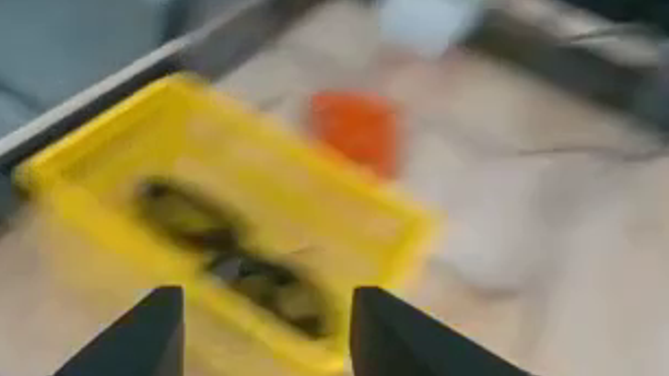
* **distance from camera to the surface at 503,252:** 42.8 cm
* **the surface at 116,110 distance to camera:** 32.4 cm
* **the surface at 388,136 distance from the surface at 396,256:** 14.6 cm
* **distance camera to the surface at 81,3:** 221.9 cm
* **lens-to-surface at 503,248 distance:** 43.2 cm
